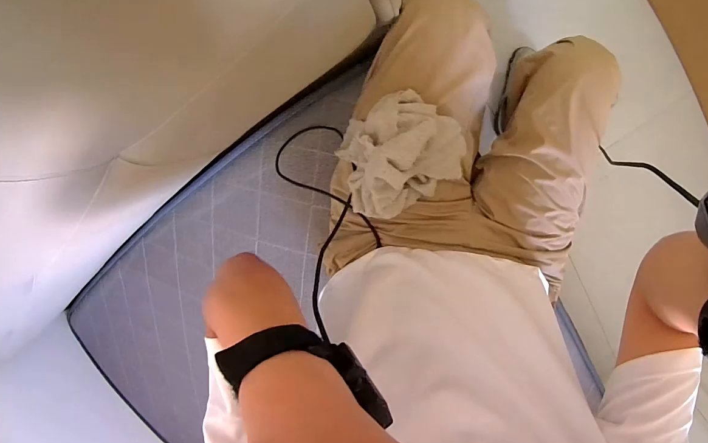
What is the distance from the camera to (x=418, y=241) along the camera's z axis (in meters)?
0.539

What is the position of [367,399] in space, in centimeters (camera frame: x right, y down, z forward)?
(0.4, 11.1, 21.6)

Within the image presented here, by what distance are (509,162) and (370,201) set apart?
0.739ft

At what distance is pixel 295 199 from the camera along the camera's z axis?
719mm

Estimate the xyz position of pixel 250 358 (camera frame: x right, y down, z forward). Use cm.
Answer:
(-5.8, 7.4, 18.8)

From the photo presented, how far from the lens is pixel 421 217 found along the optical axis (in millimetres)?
559

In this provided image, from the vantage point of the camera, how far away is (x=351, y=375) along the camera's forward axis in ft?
0.716

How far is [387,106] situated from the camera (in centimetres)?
44.9

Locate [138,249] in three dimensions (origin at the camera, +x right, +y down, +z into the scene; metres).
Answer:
(-0.548, 0.083, 0.828)

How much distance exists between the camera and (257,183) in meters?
0.720

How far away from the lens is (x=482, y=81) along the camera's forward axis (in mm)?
506

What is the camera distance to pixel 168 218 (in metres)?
0.776

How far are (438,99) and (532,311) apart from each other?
0.304m

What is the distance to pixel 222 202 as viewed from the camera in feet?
2.445
